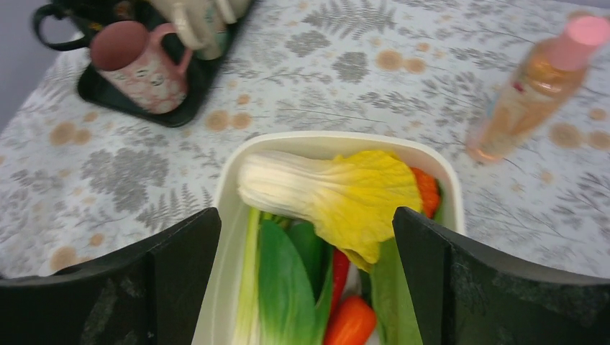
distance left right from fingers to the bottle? Right by 20.7 cm
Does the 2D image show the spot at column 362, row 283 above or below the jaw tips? Below
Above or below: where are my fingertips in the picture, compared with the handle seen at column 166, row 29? Below
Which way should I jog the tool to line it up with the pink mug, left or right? Left
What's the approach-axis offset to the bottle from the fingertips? Around 15.3 cm
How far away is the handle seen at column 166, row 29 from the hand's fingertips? Around 39.9 cm
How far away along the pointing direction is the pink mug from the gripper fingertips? Around 31.1 cm
